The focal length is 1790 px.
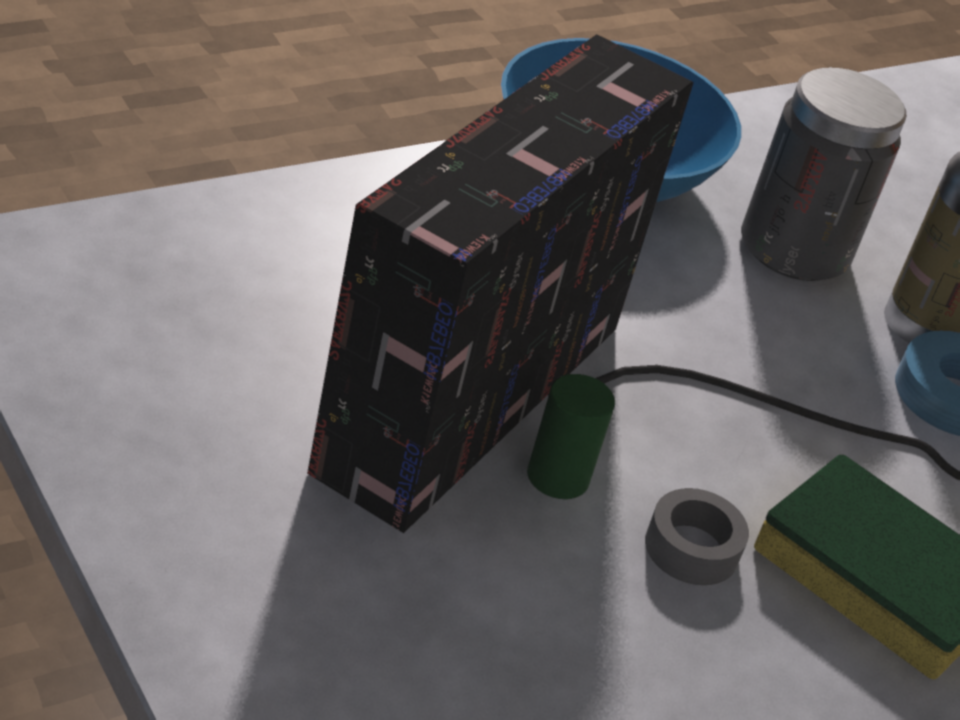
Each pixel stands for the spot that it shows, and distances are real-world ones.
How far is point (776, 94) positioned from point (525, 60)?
0.711 feet

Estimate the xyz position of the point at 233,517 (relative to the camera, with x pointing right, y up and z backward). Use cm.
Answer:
(-11.9, -7.6, -86.2)

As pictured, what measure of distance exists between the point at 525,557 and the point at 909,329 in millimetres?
322

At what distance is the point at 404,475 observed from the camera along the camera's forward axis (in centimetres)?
85.4

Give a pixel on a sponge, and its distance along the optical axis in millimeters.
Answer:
(872, 560), 885 millimeters

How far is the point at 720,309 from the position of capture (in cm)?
106.2

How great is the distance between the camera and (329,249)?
103.4 centimetres

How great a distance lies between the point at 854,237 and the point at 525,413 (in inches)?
10.26

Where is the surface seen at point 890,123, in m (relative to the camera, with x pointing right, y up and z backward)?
(0.237, 0.137, -1.035)

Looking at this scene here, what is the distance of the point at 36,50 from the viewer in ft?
9.019

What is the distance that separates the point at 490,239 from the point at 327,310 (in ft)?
0.750

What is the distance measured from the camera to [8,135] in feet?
8.441

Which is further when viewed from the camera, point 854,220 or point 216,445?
point 854,220

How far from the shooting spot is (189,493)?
869 mm

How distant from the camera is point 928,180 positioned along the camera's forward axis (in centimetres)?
121.7

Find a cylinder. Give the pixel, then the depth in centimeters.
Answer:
(570,436), 88.6 centimeters

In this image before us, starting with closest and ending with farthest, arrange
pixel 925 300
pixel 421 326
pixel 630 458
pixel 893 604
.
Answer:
pixel 421 326, pixel 893 604, pixel 630 458, pixel 925 300

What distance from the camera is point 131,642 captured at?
794 mm

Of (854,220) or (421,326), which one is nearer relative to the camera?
(421,326)
